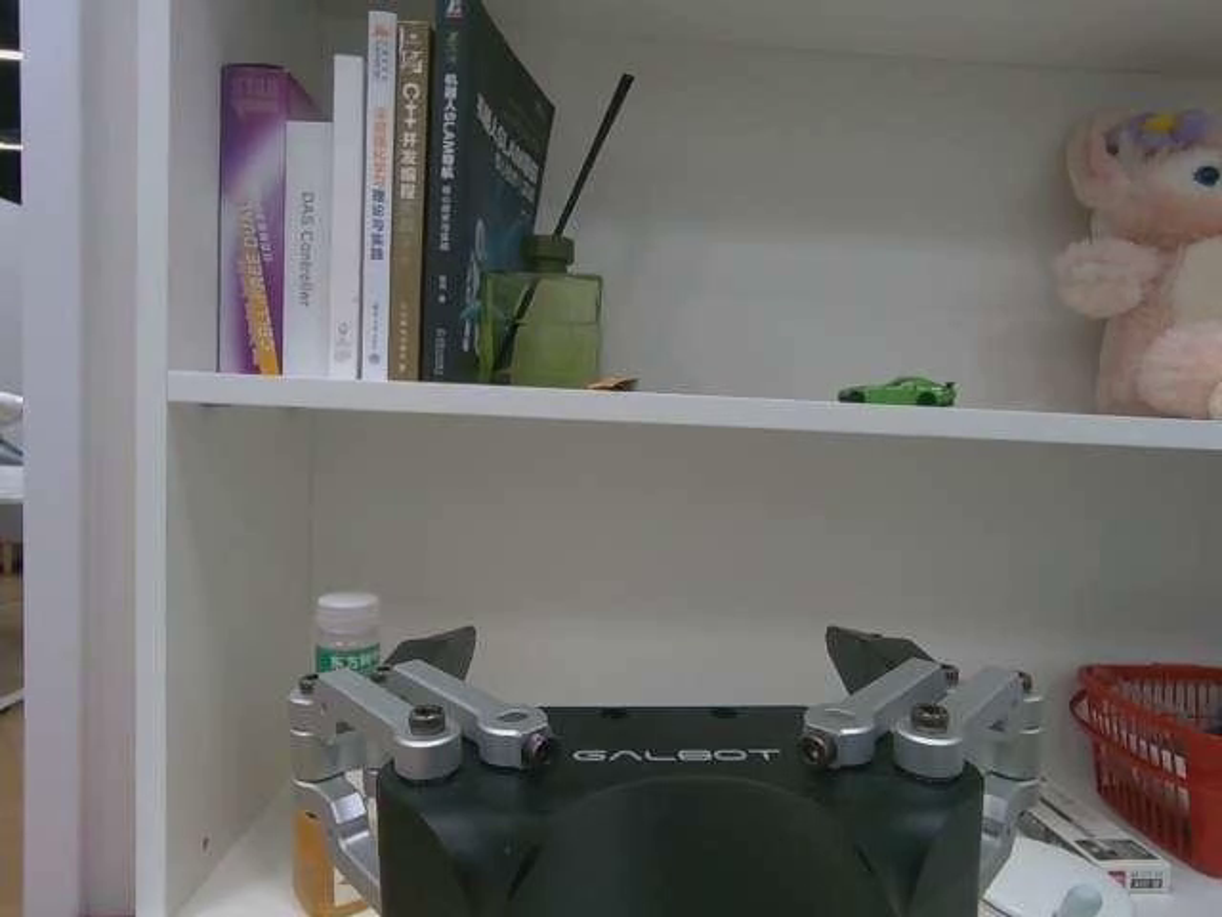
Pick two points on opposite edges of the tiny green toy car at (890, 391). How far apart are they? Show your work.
Real span ≈ 8.0 cm
Edges: (841, 391), (955, 391)
Span in pixels = 955 − 841 = 114 px
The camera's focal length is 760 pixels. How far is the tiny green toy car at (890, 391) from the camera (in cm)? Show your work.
Distance = focal length × real span / span in pixels = 760 × 8.0 / 114 = 53.3 cm
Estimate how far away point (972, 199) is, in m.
0.69
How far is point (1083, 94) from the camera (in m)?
0.68
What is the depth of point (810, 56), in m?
0.67
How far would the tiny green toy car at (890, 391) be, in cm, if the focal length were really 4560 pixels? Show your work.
Distance = focal length × real span / span in pixels = 4560 × 8.0 / 114 = 320.0 cm
